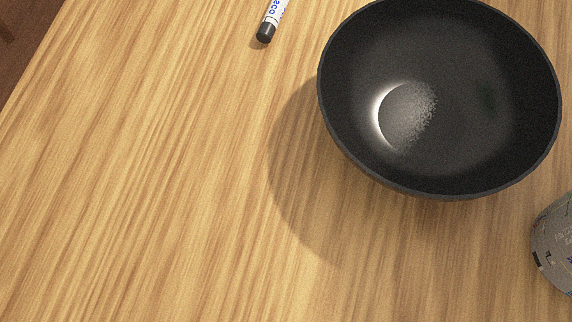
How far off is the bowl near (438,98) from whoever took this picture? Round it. Approximately 46 cm.
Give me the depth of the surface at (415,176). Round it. Approximately 43 cm.
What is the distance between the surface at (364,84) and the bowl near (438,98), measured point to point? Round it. Approximately 7 cm.
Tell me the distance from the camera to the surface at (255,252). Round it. Approximately 41 cm.
